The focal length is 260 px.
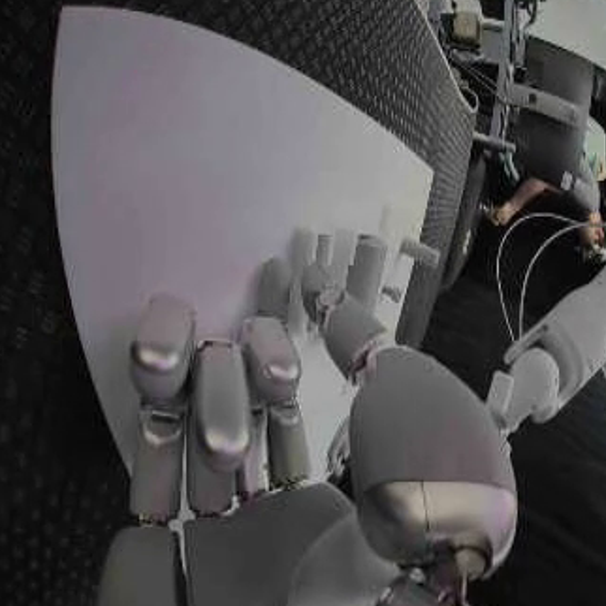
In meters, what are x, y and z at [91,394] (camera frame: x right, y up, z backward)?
(-0.084, -0.026, -0.076)

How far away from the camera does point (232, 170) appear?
4.03 inches

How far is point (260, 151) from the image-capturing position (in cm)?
11.0

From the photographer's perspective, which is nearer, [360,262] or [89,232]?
[89,232]

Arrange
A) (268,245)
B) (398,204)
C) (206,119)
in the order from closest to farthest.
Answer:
(206,119) < (268,245) < (398,204)

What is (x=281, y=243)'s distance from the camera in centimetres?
13.7

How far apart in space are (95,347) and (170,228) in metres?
0.05

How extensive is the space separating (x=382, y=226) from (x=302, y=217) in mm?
113

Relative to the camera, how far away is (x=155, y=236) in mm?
85

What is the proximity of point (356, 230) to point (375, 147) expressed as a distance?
0.183ft

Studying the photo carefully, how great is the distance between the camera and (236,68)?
8.8 cm

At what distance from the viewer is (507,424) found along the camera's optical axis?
11.14 inches

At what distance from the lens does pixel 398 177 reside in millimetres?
227

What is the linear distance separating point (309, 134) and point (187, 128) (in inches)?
2.73

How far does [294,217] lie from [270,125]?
0.141 feet

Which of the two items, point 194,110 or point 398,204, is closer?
point 194,110

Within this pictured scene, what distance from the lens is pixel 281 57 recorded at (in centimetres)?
10.1

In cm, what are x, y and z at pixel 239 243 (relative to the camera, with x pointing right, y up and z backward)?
(-2.9, 2.3, -11.6)

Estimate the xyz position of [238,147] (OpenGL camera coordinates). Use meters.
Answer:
(-0.028, 0.054, -0.101)

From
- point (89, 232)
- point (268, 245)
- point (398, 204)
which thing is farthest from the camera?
point (398, 204)

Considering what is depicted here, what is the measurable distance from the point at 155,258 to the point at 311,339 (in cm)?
12.1

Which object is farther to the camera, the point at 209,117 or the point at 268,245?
the point at 268,245

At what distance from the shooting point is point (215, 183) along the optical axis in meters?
0.10
